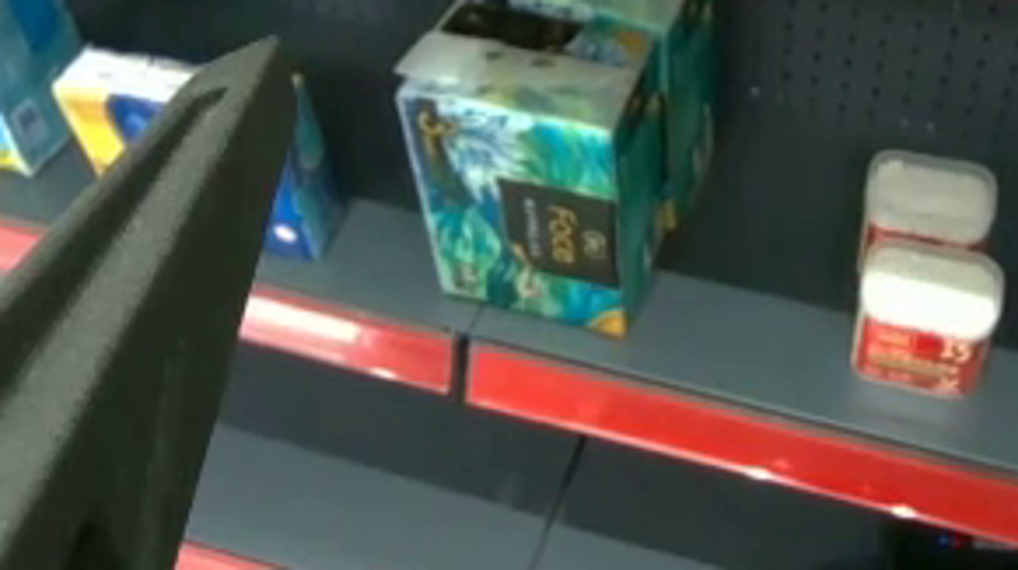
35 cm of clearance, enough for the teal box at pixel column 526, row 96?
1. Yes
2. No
1.
